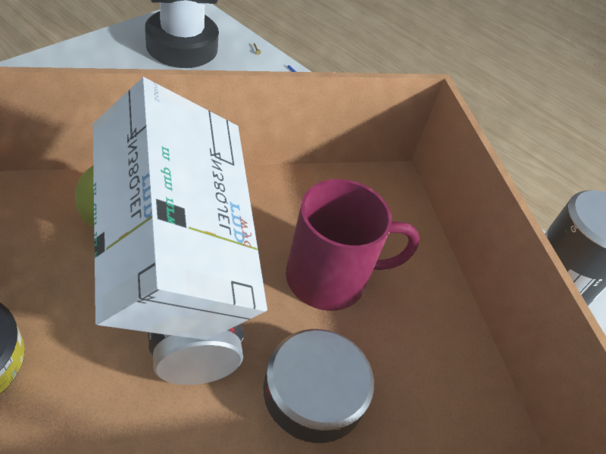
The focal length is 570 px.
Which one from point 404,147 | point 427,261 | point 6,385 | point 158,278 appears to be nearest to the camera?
point 158,278

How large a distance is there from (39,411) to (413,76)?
0.46m

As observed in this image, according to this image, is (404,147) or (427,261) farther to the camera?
(404,147)

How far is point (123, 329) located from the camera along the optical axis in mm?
481

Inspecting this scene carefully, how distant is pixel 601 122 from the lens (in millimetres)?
1931

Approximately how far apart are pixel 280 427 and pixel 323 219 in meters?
0.19

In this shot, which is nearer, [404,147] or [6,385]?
[6,385]

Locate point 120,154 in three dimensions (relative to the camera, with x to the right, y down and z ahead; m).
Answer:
(-0.121, -0.048, 0.379)

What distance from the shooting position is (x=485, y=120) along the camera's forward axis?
1.83 m

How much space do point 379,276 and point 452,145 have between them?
15.6 cm

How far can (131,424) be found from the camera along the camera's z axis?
43.1 centimetres

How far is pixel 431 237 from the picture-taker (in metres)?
0.61

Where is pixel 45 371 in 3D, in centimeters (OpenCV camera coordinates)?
(-20.1, 11.3, 44.7)

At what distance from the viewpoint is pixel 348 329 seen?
51.6cm

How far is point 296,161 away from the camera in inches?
25.41

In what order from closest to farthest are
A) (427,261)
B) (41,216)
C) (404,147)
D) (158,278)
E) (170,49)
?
(158,278)
(41,216)
(427,261)
(404,147)
(170,49)

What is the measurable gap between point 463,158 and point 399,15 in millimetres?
1797

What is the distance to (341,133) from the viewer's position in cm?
62.6

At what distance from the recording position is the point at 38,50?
2.333 feet

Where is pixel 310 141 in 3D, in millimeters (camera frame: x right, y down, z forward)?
(9, -94, 626)

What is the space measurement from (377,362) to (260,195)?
0.22 meters

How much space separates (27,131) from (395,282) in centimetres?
38.0

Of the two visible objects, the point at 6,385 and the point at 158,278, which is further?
the point at 6,385
